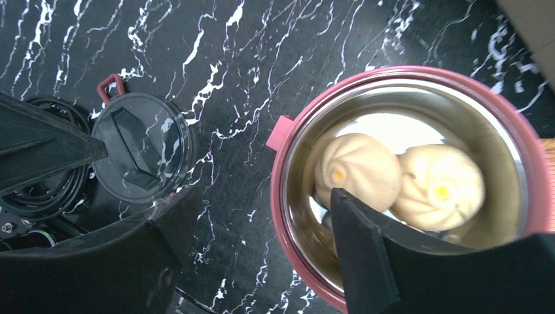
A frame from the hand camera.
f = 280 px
The picture puts point x=188, y=74 at a depth of 0.36m.
The distance between the camera and point x=256, y=212 comes out to 0.34m.
Of point x=252, y=253 and point x=469, y=219, the more distant from the viewpoint is point x=252, y=253.
